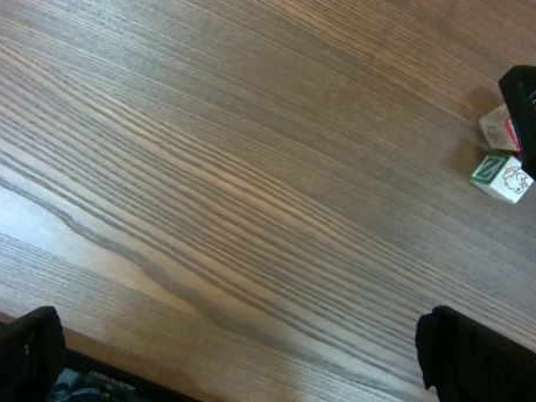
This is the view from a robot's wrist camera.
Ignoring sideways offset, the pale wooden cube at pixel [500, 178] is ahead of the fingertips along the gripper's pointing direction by 21 cm.
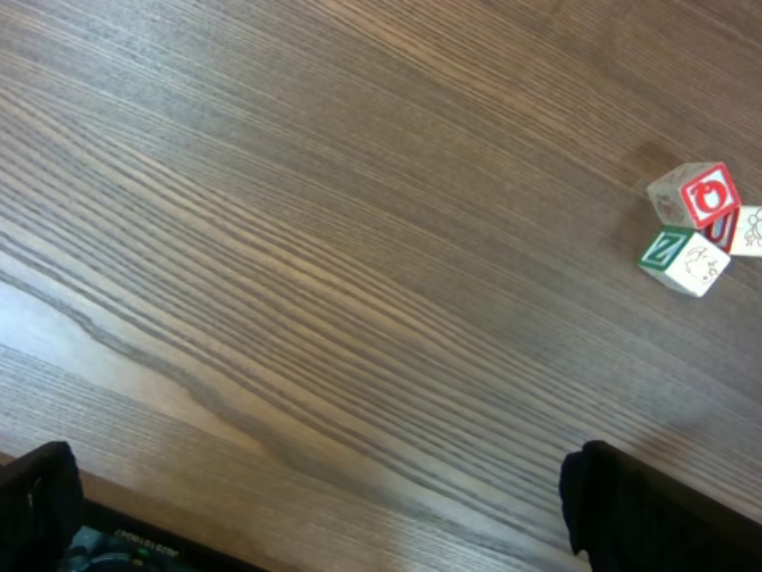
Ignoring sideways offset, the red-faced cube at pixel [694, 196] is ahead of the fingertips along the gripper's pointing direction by 22 cm.
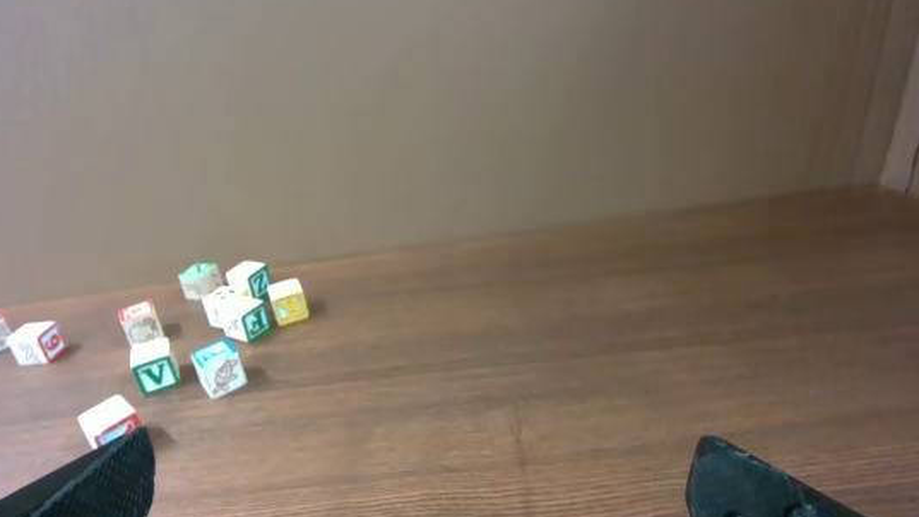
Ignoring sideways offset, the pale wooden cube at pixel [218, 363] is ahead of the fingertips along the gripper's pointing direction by 27 cm.
